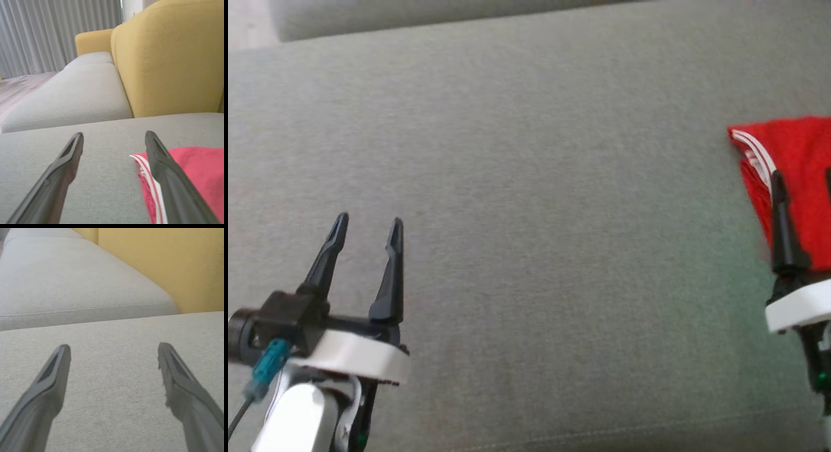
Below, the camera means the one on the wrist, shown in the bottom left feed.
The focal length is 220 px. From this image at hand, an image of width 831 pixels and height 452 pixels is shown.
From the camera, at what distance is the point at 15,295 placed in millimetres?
573

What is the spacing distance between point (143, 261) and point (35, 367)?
773mm

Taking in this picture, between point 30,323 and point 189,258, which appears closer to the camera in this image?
point 30,323

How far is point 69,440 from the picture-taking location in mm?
209

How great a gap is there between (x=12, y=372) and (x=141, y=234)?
0.847 m

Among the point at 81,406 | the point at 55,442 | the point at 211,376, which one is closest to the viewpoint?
the point at 55,442

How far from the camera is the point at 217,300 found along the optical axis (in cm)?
64.2

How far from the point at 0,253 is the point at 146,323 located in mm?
2616

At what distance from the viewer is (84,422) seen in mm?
225

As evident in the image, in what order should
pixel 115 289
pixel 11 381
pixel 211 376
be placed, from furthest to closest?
1. pixel 115 289
2. pixel 211 376
3. pixel 11 381

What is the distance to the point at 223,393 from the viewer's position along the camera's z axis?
26.8cm

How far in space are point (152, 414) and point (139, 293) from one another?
470mm

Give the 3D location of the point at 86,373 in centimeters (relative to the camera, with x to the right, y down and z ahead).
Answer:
(-3.3, 4.3, 28.7)

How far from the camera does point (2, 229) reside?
3.132 meters

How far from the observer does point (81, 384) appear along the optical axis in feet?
0.883

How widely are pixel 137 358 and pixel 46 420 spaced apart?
0.248m

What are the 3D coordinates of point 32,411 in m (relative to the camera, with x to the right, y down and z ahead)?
(-0.026, 0.023, 0.073)

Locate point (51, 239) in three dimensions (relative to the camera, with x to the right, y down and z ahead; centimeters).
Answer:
(-35.2, -58.5, 125.6)

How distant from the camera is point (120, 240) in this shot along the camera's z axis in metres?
1.148

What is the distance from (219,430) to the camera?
0.204ft

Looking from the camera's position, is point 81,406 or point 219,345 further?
point 219,345

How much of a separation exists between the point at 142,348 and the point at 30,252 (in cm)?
81.4

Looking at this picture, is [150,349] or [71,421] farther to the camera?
[150,349]
